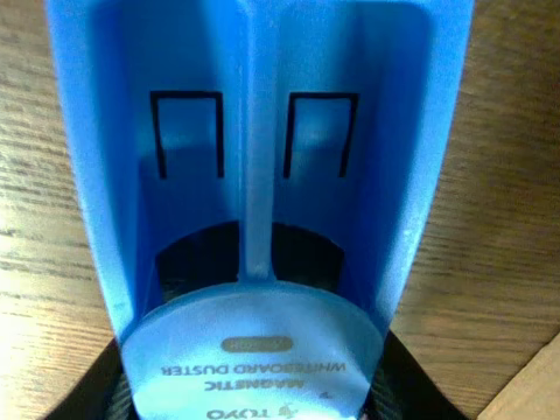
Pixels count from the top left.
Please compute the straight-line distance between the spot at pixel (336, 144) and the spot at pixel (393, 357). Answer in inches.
Just about 1.6 inches.
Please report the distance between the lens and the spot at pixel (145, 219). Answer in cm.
It's roughly 7.0 centimetres from the lens.
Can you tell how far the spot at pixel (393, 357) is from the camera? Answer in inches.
Looks like 2.8 inches.
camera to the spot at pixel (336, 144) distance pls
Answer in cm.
7.1 centimetres.
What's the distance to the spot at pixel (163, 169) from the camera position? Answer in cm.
Around 6.9 centimetres.
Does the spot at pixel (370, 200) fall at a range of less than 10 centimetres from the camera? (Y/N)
Y
